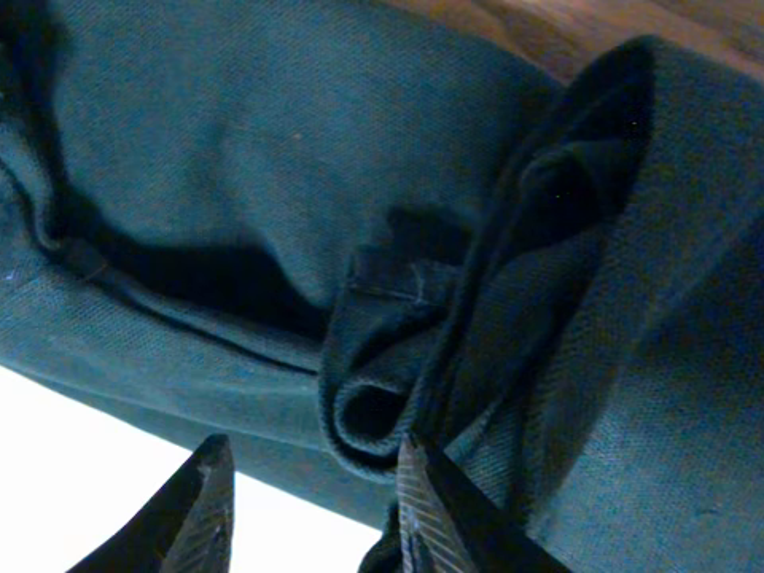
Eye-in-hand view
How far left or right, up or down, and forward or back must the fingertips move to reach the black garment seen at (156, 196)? left 4.4 cm, up 3.4 cm, forward 6.8 cm
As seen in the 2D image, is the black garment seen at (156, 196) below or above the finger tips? above
